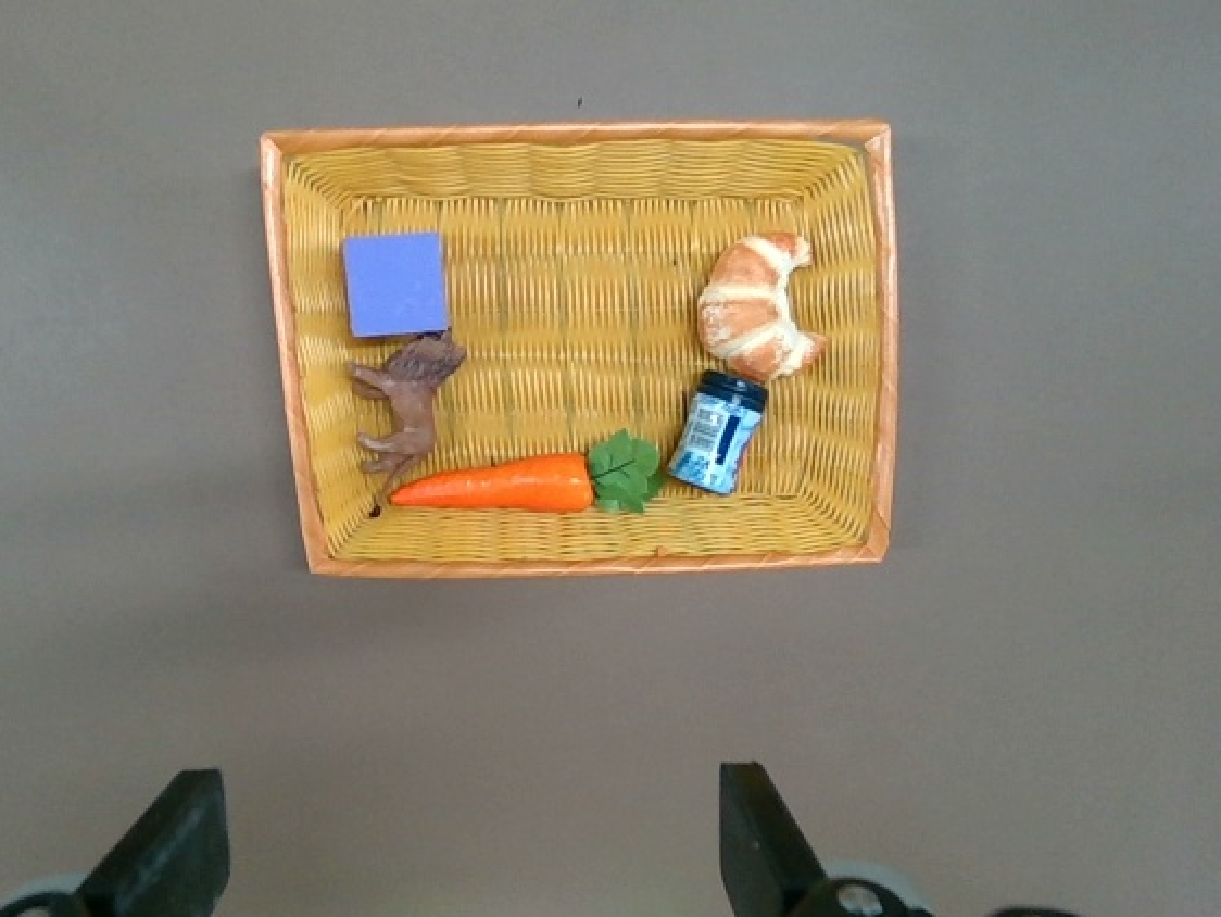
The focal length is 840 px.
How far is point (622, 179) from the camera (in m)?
0.554
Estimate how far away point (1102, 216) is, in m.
0.592
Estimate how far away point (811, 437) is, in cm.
60.5
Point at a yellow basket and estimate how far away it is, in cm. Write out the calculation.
Pixel: (585, 231)
Edge pixels: (281, 356), (896, 341)
Apparent size = √((896 - 281)² + (356 - 341)²) = 615 px
Actual size ≈ 39.4 cm
Distance = focal length × actual size / apparent size = 840 × 39.4 / 615 = 53.8 cm
